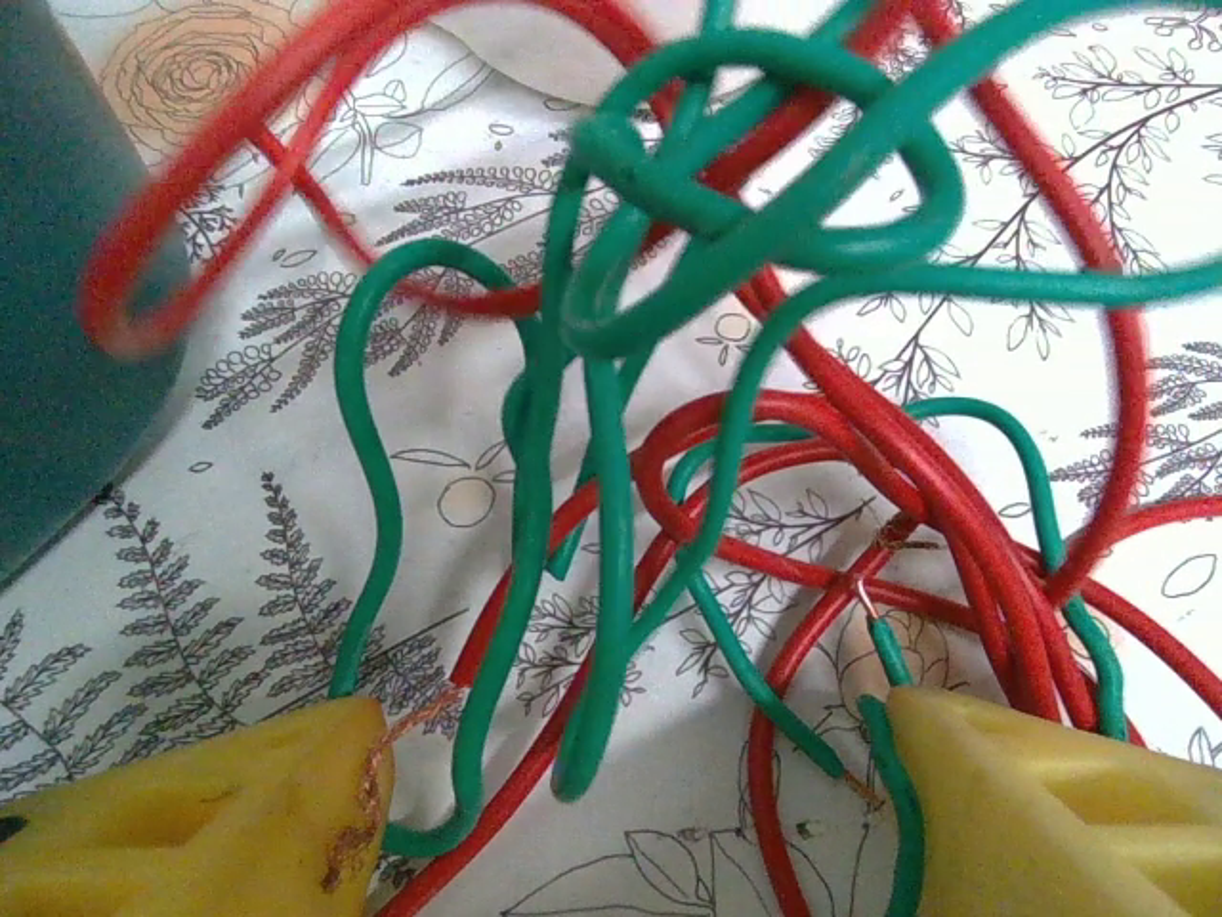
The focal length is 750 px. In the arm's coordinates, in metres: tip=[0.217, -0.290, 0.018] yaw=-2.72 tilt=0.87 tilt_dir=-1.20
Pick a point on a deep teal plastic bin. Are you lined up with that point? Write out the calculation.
Deep teal plastic bin: pixel (79, 409)
Going straight down, the gripper lands at: (628, 735)
Offset right in the picture: about -0.068 m
Offset up in the picture: about 0.036 m
Picture right, in the arm's axes = (cos(yaw), sin(yaw)) = (cos(-2.72), sin(-2.72)) = (-0.912, -0.409)
Picture up, in the arm's axes = (-sin(yaw), cos(yaw)) = (0.409, -0.912)
Move = offset right * picture right + offset up * picture up = -0.068 * (-0.912, -0.409) + 0.036 * (0.409, -0.912) = (0.077, -0.005) m
Goal = tip + move = (0.217, -0.290) + (0.077, -0.005) = (0.294, -0.295) m
Distance to move = sqrt(0.077^2 + (-0.005)^2) = 0.077 m
Lined up (within 0.02 m)? 0.077 >= 0.02, so no
